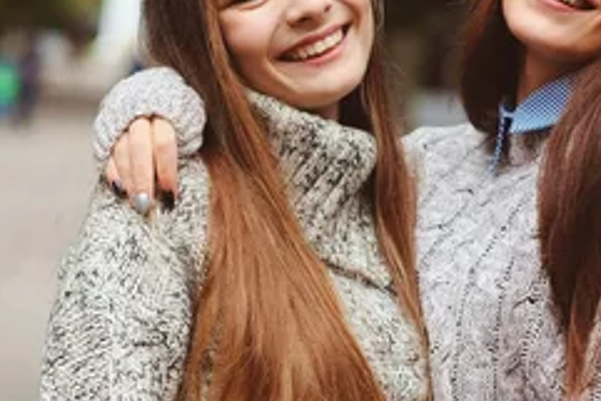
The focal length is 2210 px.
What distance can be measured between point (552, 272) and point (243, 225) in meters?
0.36

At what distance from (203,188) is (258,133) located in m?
0.10

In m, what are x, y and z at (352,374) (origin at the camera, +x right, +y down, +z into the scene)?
(0.06, 0.20, 2.49)

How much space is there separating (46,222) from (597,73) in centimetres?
2209

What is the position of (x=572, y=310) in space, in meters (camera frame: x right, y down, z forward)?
(0.31, 0.12, 2.51)

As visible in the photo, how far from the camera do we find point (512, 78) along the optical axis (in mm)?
3060

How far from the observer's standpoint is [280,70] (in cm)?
265

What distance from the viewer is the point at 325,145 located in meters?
2.64

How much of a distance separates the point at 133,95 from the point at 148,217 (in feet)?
0.67

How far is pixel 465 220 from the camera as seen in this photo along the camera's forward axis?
2.78 m

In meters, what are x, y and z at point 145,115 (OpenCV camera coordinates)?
(-0.18, -0.10, 2.54)

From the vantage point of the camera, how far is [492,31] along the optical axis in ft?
10.1

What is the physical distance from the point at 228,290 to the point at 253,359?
8 cm

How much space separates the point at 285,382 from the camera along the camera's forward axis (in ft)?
7.98

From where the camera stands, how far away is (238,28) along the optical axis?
2.62m

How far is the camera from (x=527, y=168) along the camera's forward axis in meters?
2.79

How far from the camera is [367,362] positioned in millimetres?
2536

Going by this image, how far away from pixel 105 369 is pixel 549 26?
30.0 inches
